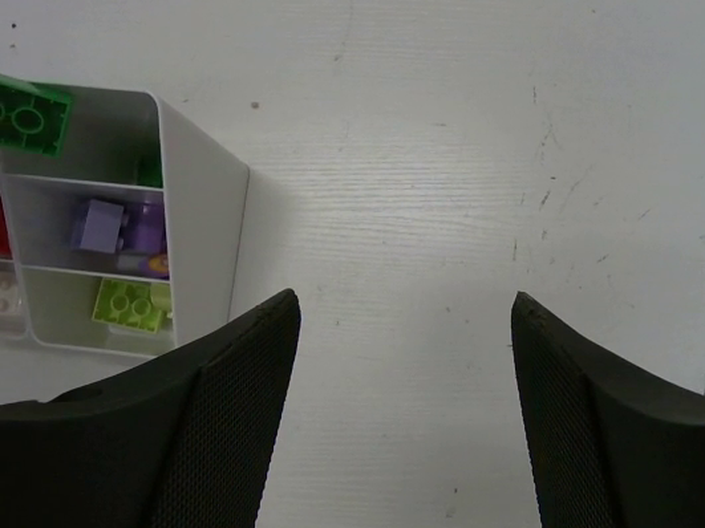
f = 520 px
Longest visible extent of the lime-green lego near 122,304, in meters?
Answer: 0.048 m
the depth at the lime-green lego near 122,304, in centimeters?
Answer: 36.8 cm
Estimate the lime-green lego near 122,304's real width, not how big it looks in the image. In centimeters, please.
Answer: 3.1 cm
